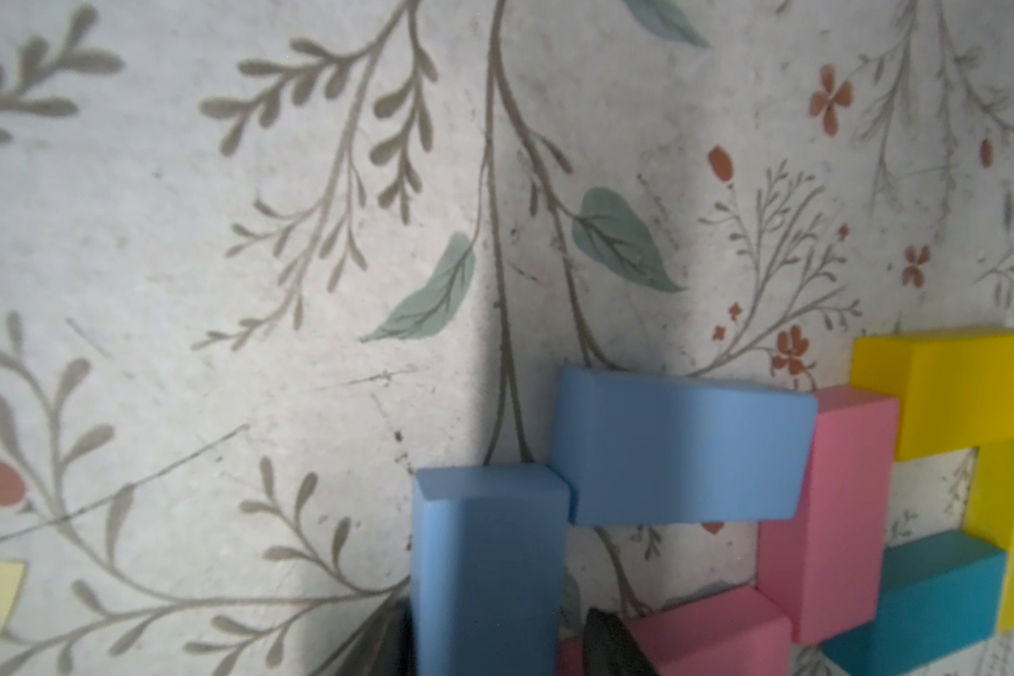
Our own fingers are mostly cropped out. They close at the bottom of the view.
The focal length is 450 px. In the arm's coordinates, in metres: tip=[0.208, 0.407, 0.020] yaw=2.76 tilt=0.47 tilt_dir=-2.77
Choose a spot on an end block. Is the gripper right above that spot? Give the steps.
End block: pixel (489, 536)
Where the gripper would land: (505, 637)
Error right in the image ≈ -0.006 m
Error up in the image ≈ 0.027 m
Image right, in the arm's axes = (cos(yaw), sin(yaw)) = (cos(2.76), sin(2.76)) = (-0.928, 0.372)
Image up, in the arm's axes = (-sin(yaw), cos(yaw)) = (-0.372, -0.928)
Move = error right · image right + error up · image up = -0.006 · (-0.928, 0.372) + 0.027 · (-0.372, -0.928) = (-0.004, -0.027) m
Target = tip + move = (0.208, 0.407) + (-0.004, -0.027) = (0.204, 0.380) m
Length of the move = √((-0.004)² + (-0.027)²) = 0.027 m
Lined up (within 0.02 m)? 0.027 ≥ 0.02, so no
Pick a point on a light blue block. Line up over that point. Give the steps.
Light blue block: pixel (680, 453)
Where the gripper would land: (505, 637)
Error right in the image ≈ 0.037 m
Error up in the image ≈ 0.036 m
Image right, in the arm's axes = (cos(yaw), sin(yaw)) = (cos(2.76), sin(2.76)) = (-0.928, 0.372)
Image up, in the arm's axes = (-sin(yaw), cos(yaw)) = (-0.372, -0.928)
Move = error right · image right + error up · image up = 0.037 · (-0.928, 0.372) + 0.036 · (-0.372, -0.928) = (-0.048, -0.020) m
Target = tip + move = (0.208, 0.407) + (-0.048, -0.020) = (0.160, 0.387) m
Length of the move = √((-0.048)² + (-0.020)²) = 0.052 m
Lined up before moving (within 0.02 m)? 0.052 ≥ 0.02, so no
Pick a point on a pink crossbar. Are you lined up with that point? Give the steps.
Pink crossbar: pixel (831, 558)
Where the gripper would land: (505, 637)
Error right in the image ≈ 0.088 m
Error up in the image ≈ 0.004 m
Image right, in the arm's axes = (cos(yaw), sin(yaw)) = (cos(2.76), sin(2.76)) = (-0.928, 0.372)
Image up, in the arm's axes = (-sin(yaw), cos(yaw)) = (-0.372, -0.928)
Move = error right · image right + error up · image up = 0.088 · (-0.928, 0.372) + 0.004 · (-0.372, -0.928) = (-0.083, 0.029) m
Target = tip + move = (0.208, 0.407) + (-0.083, 0.029) = (0.125, 0.436) m
Length of the move = √((-0.083)² + 0.029²) = 0.088 m
Lined up (within 0.02 m)? 0.088 ≥ 0.02, so no
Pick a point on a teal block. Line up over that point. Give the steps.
Teal block: pixel (924, 614)
Where the gripper would land: (505, 637)
Error right in the image ≈ 0.132 m
Error up in the image ≈ -0.020 m (measured in the arm's xy plane; from this camera angle, the point appears above the landing spot)
Image right, in the arm's axes = (cos(yaw), sin(yaw)) = (cos(2.76), sin(2.76)) = (-0.928, 0.372)
Image up, in the arm's axes = (-sin(yaw), cos(yaw)) = (-0.372, -0.928)
Move = error right · image right + error up · image up = 0.132 · (-0.928, 0.372) + (-0.020) · (-0.372, -0.928) = (-0.115, 0.068) m
Target = tip + move = (0.208, 0.407) + (-0.115, 0.068) = (0.093, 0.475) m
Length of the move = √((-0.115)² + 0.068²) = 0.134 m
Lined up before moving (within 0.02 m)? 0.134 ≥ 0.02, so no
